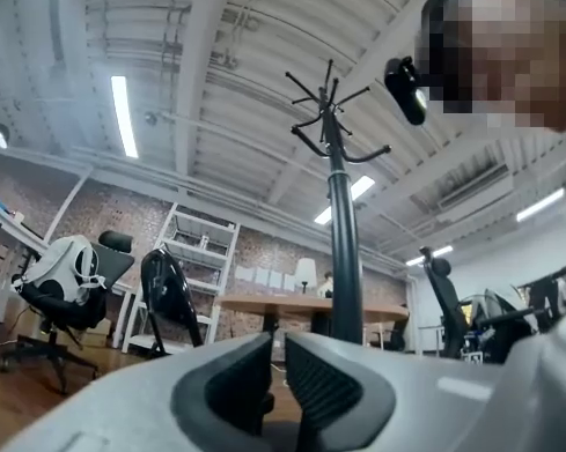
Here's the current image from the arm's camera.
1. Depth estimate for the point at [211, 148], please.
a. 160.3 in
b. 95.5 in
b.
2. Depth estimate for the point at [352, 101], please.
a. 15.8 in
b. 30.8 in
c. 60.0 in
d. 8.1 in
c.
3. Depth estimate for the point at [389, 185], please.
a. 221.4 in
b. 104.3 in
b.
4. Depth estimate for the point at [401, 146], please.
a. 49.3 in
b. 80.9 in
b.
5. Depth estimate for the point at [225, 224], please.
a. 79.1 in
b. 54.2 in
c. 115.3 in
c.
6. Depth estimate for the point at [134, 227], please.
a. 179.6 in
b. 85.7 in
b.
